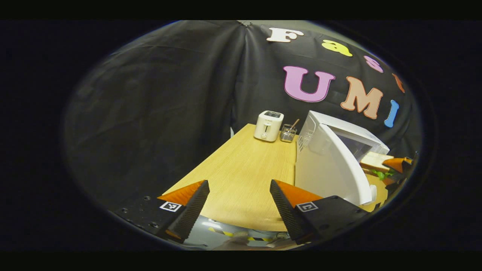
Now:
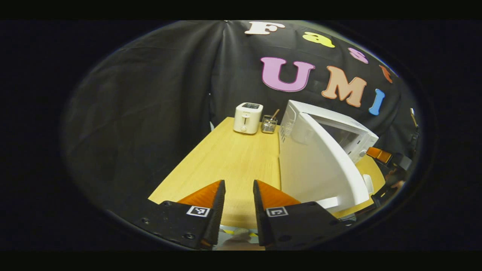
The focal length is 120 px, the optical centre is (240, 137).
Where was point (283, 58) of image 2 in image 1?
[305, 68]
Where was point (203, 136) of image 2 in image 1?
[224, 141]
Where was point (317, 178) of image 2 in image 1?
[329, 186]
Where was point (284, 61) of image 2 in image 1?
[306, 70]
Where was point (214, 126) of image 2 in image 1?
[234, 132]
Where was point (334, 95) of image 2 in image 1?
[352, 107]
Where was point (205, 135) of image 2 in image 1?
[226, 140]
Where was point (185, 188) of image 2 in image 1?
hidden
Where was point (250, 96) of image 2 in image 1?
[272, 105]
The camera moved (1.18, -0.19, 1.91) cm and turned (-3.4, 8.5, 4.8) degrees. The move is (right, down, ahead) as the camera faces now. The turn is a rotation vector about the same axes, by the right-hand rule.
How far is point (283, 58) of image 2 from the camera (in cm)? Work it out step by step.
Same point in image 1: (305, 68)
Lens distortion: too large to triangulate
Depth by eye ≈ 54.0 cm
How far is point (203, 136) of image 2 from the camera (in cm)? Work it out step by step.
Same point in image 1: (224, 141)
Lens distortion: small
Corrected for the turn = (224, 141) rotated by (3.4, -8.5, -4.8) degrees = (206, 136)
Disparity in x = 206 − 203 = 3 px, too small to triangulate
Depth by eye ≈ 90.3 cm
